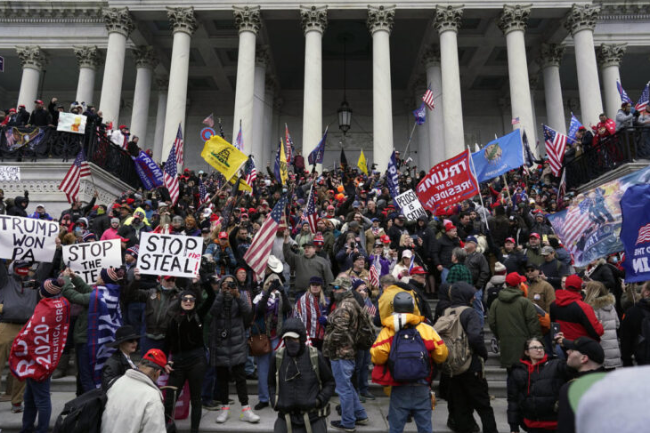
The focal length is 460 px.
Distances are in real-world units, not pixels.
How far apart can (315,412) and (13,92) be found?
3765cm

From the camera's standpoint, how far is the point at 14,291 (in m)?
6.82

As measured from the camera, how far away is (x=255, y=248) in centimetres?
774

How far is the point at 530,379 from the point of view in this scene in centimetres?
494

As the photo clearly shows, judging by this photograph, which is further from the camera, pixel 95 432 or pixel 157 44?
pixel 157 44

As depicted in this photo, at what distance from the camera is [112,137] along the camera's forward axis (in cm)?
1727

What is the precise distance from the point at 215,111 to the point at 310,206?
22563mm

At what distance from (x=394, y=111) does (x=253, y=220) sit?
887 inches

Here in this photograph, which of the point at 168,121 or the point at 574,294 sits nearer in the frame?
the point at 574,294

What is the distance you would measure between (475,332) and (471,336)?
0.06 meters

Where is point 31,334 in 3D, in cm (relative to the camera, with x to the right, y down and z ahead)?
(-373, 151, 588)

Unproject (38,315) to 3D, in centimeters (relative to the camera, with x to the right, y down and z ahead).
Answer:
(-374, 129, 603)

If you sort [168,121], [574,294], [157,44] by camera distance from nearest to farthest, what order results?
1. [574,294]
2. [168,121]
3. [157,44]

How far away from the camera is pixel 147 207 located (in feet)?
42.2

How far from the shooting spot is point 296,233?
1218 cm

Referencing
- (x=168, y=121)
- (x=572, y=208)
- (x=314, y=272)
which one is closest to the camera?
(x=572, y=208)

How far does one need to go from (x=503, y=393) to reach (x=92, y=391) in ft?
19.4

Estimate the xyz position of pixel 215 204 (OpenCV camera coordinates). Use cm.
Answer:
(-344, -39, 1445)

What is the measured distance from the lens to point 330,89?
32.4 m

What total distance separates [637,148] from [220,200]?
12.9 metres

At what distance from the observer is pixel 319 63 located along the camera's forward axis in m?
22.1

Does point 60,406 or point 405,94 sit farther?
point 405,94

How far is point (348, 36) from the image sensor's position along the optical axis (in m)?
27.5
